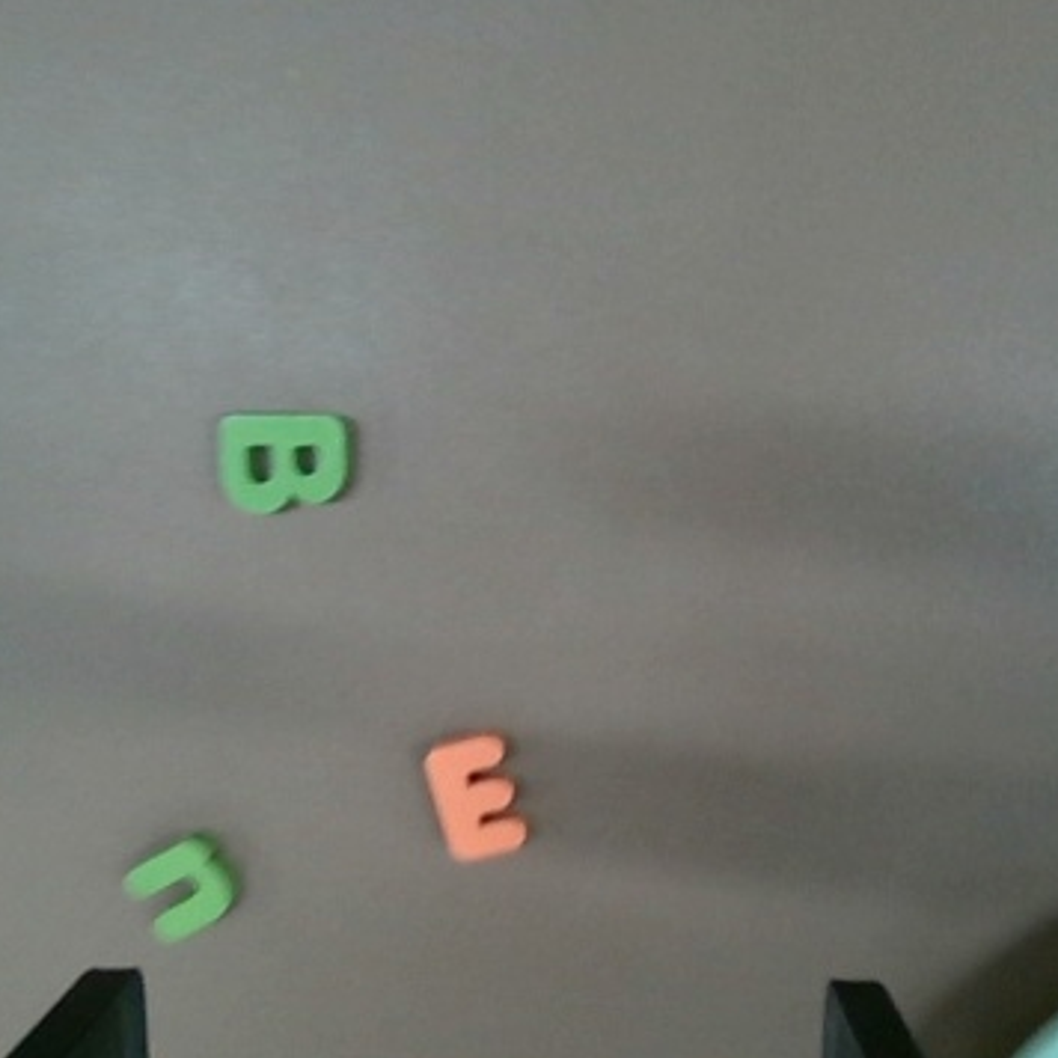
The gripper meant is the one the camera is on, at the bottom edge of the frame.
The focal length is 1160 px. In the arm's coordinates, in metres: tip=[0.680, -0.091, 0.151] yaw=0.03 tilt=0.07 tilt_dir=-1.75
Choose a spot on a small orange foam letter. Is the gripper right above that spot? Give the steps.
Small orange foam letter: at (474, 800)
Going straight down, the gripper lands at: (528, 748)
Offset right in the picture ≈ -0.014 m
Offset up in the picture ≈ -0.012 m
Picture right, in the arm's axes = (cos(yaw), sin(yaw)) = (cos(0.03), sin(0.03)) = (1.000, 0.030)
Picture up, in the arm's axes = (-sin(yaw), cos(yaw)) = (-0.030, 1.000)
Move = offset right × picture right + offset up × picture up = -0.014 × (1.000, 0.030) + (-0.012) × (-0.030, 1.000) = (-0.014, -0.012) m
New position = tip + move = (0.680, -0.091) + (-0.014, -0.012) = (0.666, -0.103) m
Length of the move = √((-0.014)² + (-0.012)²) = 0.018 m
Lined up (within 0.02 m)? 0.018 < 0.02, so yes
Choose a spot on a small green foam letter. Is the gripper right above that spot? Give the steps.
Small green foam letter: at (283, 459)
Going straight down, the gripper lands at: (528, 748)
Offset right in the picture ≈ -0.060 m
Offset up in the picture ≈ 0.078 m
Picture right, in the arm's axes = (cos(yaw), sin(yaw)) = (cos(0.03), sin(0.03)) = (1.000, 0.030)
Picture up, in the arm's axes = (-sin(yaw), cos(yaw)) = (-0.030, 1.000)
Move = offset right × picture right + offset up × picture up = -0.060 × (1.000, 0.030) + 0.078 × (-0.030, 1.000) = (-0.062, 0.076) m
New position = tip + move = (0.680, -0.091) + (-0.062, 0.076) = (0.618, -0.015) m
Length of the move = √((-0.062)² + 0.076²) = 0.098 m
Lined up (within 0.02 m)? 0.098 ≥ 0.02, so no
